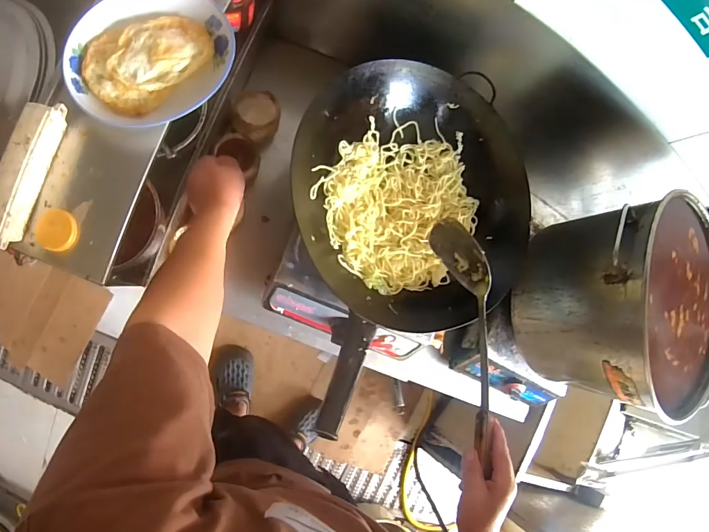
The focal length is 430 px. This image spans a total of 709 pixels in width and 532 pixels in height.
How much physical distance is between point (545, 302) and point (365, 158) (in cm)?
39.4

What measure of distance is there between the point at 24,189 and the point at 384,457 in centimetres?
132.9

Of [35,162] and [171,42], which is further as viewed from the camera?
[171,42]

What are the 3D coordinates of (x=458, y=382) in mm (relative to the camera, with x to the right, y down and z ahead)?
(239, 250, 916)

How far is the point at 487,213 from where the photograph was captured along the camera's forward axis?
675 mm

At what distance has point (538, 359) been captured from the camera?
0.764 metres

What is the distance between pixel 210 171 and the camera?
1.683 feet

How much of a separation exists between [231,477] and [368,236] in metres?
0.378

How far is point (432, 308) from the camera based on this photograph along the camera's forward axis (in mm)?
624

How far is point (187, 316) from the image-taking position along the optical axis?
379 mm

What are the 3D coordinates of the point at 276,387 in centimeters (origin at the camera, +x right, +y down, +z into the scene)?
(-22.7, 36.7, 124.4)

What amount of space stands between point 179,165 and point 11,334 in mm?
993

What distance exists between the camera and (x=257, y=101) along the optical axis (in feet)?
2.239

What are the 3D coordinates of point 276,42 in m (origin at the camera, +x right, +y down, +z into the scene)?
(-0.127, -0.437, 0.748)

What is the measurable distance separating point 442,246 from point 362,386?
937mm

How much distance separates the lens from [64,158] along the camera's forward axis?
33.4cm

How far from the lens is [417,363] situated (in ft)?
2.824

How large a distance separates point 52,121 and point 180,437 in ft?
0.962

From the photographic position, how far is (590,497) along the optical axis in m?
1.101
